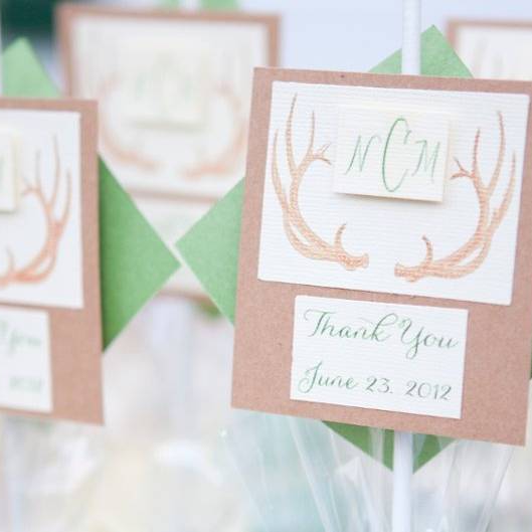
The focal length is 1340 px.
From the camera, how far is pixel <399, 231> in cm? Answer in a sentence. Measured from the camera, pixel <399, 231> is 25.9 centimetres away.
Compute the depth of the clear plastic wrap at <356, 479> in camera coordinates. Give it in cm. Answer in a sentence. From where the picture was taken, the clear plastic wrap at <356, 479> is about 29.0 centimetres away.
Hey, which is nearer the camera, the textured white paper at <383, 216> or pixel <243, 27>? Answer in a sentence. The textured white paper at <383, 216> and pixel <243, 27> differ in depth, and the closer of them is the textured white paper at <383, 216>.
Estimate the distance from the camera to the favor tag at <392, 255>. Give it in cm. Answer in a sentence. Seen from the camera, the favor tag at <392, 255> lies at a depth of 26.0 centimetres.
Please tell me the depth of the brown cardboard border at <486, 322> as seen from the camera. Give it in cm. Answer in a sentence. Seen from the camera, the brown cardboard border at <486, 322> lies at a depth of 25.7 centimetres.
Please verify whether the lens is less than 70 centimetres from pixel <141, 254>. Yes
